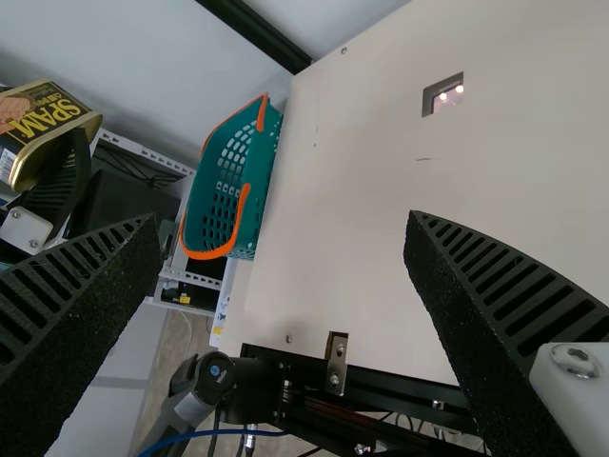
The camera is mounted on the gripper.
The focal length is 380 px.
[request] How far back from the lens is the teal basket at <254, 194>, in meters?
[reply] The depth is 0.771 meters.
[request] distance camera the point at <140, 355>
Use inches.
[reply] It's about 100.6 inches away.
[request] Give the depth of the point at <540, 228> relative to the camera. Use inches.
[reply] It's 14.8 inches away.
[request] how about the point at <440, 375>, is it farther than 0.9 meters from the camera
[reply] nope
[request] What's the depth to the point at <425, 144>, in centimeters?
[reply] That's 51.9 centimeters.
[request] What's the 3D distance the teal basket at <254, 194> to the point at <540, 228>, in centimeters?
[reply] Around 52.8 centimeters.
